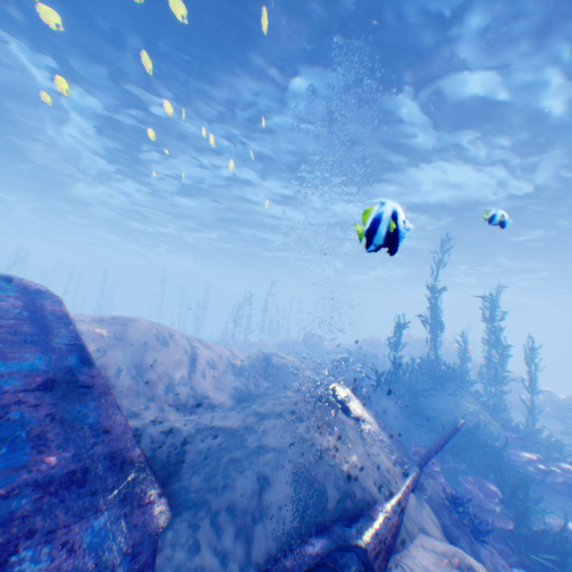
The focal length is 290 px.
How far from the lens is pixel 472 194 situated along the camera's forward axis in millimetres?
16781

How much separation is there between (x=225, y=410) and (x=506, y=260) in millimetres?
31620

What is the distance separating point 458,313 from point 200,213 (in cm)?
7214

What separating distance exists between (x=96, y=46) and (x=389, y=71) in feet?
34.4

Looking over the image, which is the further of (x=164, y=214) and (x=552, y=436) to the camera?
(x=164, y=214)

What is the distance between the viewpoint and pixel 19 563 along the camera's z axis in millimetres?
2820

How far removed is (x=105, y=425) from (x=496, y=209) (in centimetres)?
689

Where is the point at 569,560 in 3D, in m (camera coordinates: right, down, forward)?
(6.17, 5.98, 6.22)

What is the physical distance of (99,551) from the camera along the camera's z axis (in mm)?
3238

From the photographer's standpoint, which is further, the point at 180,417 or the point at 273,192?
the point at 273,192

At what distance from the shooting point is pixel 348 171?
16141 mm

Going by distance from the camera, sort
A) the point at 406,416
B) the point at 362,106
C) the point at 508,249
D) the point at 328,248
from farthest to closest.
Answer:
the point at 328,248 > the point at 508,249 > the point at 362,106 > the point at 406,416

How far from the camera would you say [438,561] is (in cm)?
427

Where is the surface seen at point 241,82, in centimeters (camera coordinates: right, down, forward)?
(-172, -789, 1109)

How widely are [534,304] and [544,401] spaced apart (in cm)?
3872

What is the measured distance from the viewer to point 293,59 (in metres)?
9.84

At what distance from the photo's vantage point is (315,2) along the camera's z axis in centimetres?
802

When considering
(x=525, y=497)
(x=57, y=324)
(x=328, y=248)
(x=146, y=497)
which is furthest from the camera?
(x=328, y=248)

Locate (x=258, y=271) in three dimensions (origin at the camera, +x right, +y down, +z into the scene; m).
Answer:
(-4.98, -2.70, 52.28)

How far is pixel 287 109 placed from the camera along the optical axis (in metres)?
12.2

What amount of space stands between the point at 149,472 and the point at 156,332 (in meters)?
4.90

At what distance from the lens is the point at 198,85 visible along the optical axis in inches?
453
